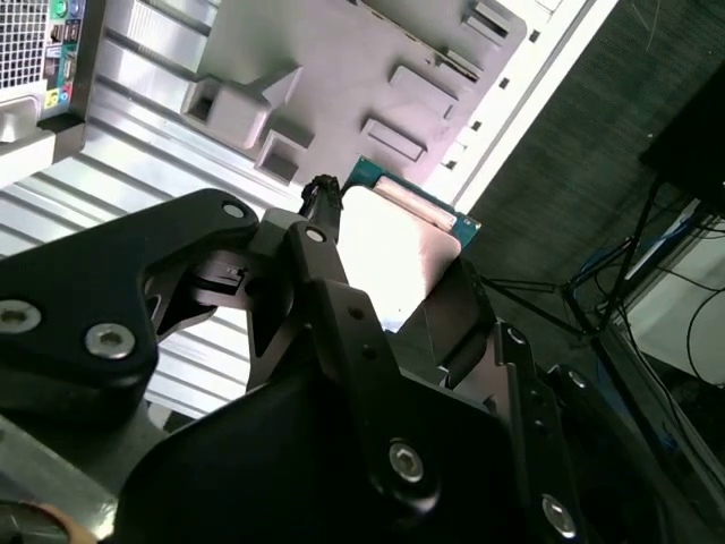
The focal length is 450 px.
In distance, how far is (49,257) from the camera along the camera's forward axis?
0.234 feet

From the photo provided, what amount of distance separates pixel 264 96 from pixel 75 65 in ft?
0.70

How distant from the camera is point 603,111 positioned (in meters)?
1.15

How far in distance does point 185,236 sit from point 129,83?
37.2 cm

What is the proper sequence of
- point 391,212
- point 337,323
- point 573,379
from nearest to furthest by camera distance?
point 337,323
point 573,379
point 391,212

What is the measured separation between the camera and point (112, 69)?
38.1 centimetres

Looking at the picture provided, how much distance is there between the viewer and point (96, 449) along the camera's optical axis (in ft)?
0.20

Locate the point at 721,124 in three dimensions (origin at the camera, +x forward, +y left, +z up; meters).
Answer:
(1.101, -0.893, 0.358)

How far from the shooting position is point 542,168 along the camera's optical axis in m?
1.24

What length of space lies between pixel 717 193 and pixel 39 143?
4.094 feet

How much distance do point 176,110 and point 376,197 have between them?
0.33 m

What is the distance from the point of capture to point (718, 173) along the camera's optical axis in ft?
3.59

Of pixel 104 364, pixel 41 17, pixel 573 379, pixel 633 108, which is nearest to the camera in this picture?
pixel 104 364

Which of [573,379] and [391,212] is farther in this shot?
[391,212]

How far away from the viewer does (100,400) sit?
0.06 metres

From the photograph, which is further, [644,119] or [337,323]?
[644,119]

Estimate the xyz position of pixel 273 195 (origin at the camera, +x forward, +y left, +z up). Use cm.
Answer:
(43.4, 8.4, 7.0)

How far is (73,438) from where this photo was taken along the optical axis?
0.06m

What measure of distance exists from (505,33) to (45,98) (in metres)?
0.36

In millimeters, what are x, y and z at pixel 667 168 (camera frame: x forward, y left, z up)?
(1180, -816, 266)

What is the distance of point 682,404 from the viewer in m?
1.60

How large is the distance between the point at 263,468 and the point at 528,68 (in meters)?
0.39
